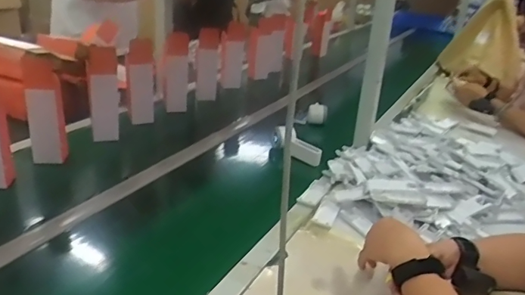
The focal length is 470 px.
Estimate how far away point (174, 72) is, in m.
1.404
